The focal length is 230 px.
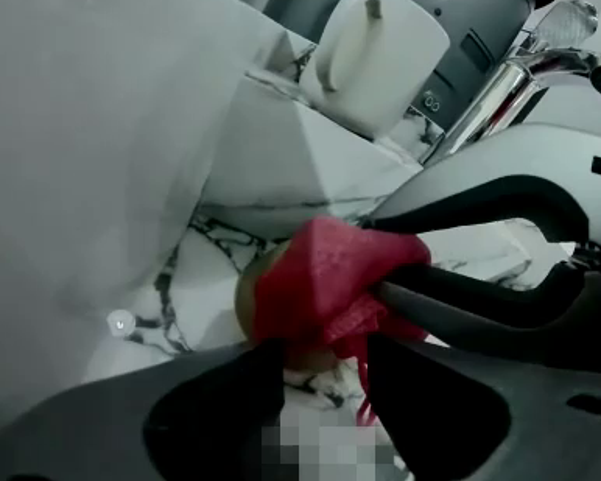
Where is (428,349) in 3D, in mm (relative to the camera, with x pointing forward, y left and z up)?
(70, -43, -38)

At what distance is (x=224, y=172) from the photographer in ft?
0.619

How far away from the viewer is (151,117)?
0.070 meters

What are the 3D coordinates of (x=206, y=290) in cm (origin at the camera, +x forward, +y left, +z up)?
(17.3, 7.1, -3.8)

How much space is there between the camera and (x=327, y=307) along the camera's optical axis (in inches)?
3.82

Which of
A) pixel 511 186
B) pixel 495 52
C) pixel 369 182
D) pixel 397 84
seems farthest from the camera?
pixel 495 52

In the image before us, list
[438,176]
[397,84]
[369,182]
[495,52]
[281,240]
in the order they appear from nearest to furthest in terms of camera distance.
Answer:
[438,176] → [397,84] → [369,182] → [281,240] → [495,52]

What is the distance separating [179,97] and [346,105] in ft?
0.336

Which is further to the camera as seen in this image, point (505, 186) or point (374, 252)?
point (374, 252)

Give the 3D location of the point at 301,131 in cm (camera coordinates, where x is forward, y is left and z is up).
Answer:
(16.0, 0.0, 7.9)

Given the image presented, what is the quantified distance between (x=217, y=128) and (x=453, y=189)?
0.151 meters

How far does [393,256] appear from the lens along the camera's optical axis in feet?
0.318

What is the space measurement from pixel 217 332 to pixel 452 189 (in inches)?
6.37

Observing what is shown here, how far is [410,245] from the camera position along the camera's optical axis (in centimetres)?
9.9

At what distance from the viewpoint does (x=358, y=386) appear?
16.8cm

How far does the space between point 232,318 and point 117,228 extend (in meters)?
0.108

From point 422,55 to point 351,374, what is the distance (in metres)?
0.238

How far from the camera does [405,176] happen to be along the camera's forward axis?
0.175 m

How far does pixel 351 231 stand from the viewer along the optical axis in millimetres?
104

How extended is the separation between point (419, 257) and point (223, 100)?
5.75 inches

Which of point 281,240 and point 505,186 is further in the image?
point 281,240

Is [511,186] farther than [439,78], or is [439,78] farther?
[439,78]

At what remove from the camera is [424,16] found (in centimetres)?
9.3
